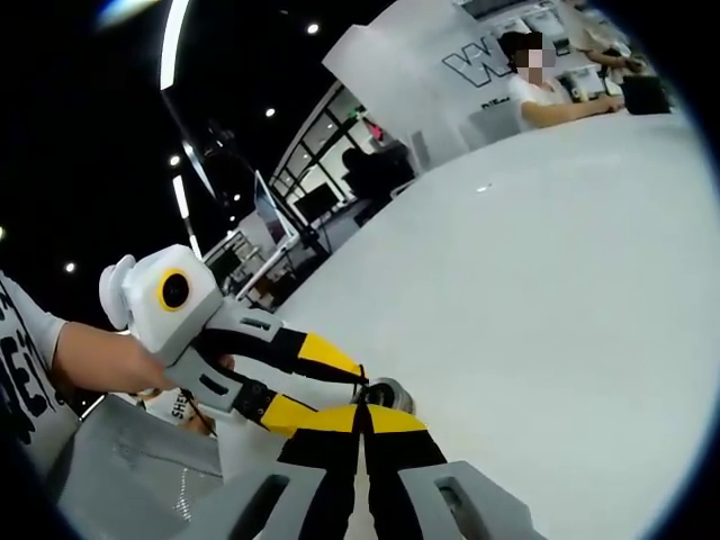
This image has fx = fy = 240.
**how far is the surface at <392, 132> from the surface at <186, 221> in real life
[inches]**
127.5 inches

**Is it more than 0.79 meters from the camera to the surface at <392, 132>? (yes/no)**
yes

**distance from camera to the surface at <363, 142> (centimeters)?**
290.6 centimeters

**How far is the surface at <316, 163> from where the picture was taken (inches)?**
141.3 inches

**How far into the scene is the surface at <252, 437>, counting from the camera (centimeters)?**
20.5 centimeters

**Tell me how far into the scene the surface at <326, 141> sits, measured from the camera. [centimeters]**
319.8 centimeters

